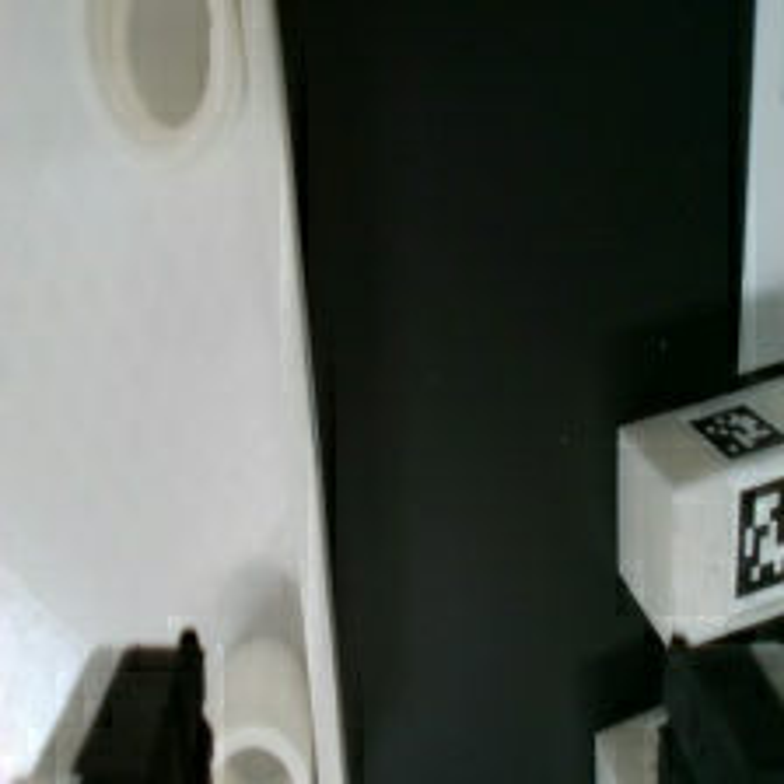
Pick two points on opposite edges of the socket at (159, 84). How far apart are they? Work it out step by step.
True size ≈ 3.8 cm
Edge pixels: (85, 84), (243, 84)
Size in the image = 243 − 85 = 158 px
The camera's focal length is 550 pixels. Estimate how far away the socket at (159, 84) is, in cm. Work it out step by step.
Depth = focal length × true size / size in the image = 550 × 3.8 / 158 = 13.2 cm
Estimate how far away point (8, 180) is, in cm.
13.9
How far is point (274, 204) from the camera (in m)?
0.150
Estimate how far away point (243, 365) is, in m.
0.157
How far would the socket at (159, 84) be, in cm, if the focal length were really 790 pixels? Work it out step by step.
Depth = focal length × true size / size in the image = 790 × 3.8 / 158 = 19.0 cm
